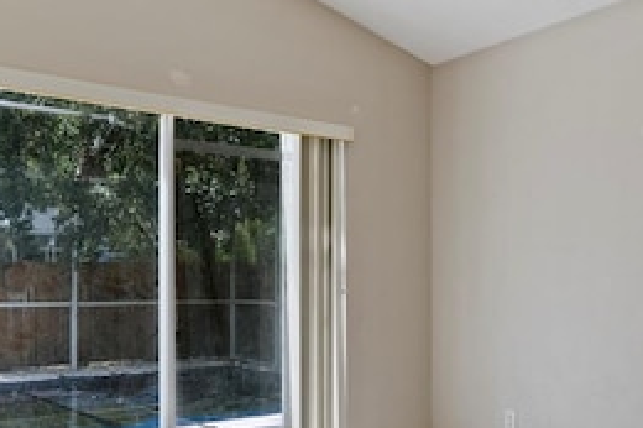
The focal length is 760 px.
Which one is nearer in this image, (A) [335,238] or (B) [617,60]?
(B) [617,60]

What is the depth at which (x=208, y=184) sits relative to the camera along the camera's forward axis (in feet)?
13.2

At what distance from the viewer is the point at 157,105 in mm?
3794

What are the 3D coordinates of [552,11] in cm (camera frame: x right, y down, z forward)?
(115, -100, 374)

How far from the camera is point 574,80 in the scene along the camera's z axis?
12.3 ft

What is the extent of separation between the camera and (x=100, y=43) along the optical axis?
369 centimetres

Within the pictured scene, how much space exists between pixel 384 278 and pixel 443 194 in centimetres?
62

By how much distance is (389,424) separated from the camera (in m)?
4.38

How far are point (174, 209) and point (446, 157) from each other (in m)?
1.62

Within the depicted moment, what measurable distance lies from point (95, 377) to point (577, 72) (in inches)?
108

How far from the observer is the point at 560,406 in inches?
146

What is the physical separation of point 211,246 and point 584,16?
219cm

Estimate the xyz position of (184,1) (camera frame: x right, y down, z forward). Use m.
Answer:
(-0.62, -0.99, 3.92)

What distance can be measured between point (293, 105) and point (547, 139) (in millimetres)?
1354

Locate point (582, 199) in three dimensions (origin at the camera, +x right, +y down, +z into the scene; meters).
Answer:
(1.30, -0.08, 3.66)

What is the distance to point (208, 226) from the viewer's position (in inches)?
158

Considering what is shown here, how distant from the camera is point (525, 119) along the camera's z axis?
4.01 m

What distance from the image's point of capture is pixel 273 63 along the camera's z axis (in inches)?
164

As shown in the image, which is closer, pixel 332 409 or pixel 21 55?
pixel 21 55

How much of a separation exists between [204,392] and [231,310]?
1.43 feet

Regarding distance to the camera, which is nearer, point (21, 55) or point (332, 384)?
point (21, 55)
